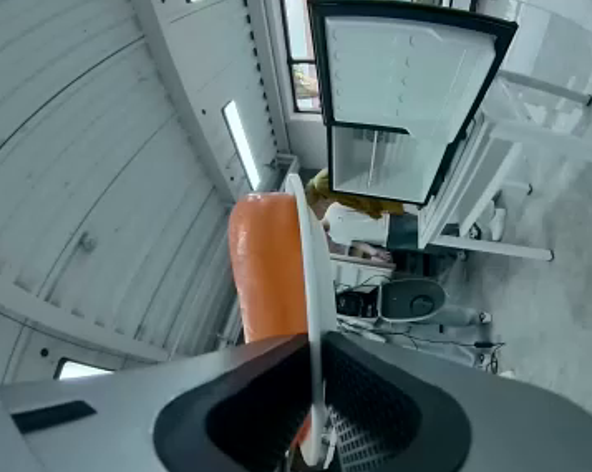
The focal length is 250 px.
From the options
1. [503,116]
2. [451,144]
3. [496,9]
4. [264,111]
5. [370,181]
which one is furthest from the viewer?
[264,111]

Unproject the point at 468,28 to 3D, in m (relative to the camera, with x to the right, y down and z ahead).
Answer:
(0.336, -0.409, 0.329)

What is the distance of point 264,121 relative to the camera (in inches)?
149.20

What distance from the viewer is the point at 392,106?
618 mm

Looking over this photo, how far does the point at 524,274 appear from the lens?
3.996 ft

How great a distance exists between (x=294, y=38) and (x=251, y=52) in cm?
69.5

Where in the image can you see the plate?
[312, 262]

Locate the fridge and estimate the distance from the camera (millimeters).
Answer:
(410, 106), 595 millimeters

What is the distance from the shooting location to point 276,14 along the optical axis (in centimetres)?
263.3

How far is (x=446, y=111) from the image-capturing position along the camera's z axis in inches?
22.10

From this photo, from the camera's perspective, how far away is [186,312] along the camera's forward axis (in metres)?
2.695

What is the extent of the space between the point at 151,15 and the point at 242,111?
186.5cm

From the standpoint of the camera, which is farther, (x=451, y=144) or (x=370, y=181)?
(x=370, y=181)

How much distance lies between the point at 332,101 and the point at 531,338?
166.9cm

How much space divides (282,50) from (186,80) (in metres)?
2.034

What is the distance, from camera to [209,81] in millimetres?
2364

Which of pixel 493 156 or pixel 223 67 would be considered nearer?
pixel 493 156

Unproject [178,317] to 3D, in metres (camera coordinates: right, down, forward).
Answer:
(-1.306, 0.908, 2.632)

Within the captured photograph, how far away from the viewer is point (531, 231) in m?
1.181

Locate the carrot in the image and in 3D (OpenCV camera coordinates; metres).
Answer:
(266,262), at (-0.015, 0.013, 0.124)
